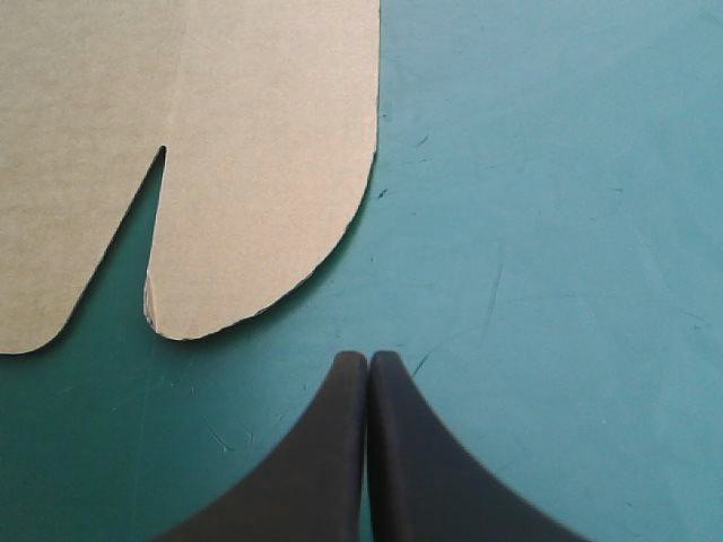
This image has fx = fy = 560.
How far away does pixel column 147, row 280 sit from the point where this was shot?
A. 0.167 metres
B. 0.242 metres
-> B
How far away does pixel column 629, row 323 sit from the point where this was shot?
A. 0.494 metres
B. 0.221 metres
C. 0.147 metres
D. 0.330 metres
-> B
How far away does pixel column 154, row 156 sit from the point where this was shot?
A. 0.132 metres
B. 0.266 metres
-> B
How far away does pixel column 242, row 447 sit from the point where this was shot?
A. 0.214 metres
B. 0.356 metres
C. 0.129 metres
-> A
